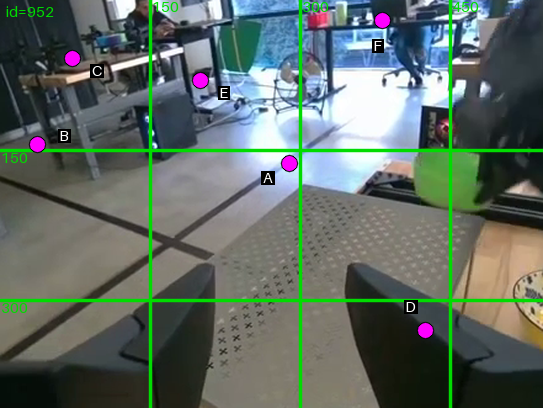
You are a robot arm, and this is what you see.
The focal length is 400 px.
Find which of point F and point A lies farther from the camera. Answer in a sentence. The farther one is point F.
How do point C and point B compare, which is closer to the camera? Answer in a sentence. The nearer one is point C.
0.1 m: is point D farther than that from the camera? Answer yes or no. no
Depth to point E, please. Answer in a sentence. Its depth is about 4.80 m.
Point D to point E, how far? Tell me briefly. Around 5.04 m, point to point.
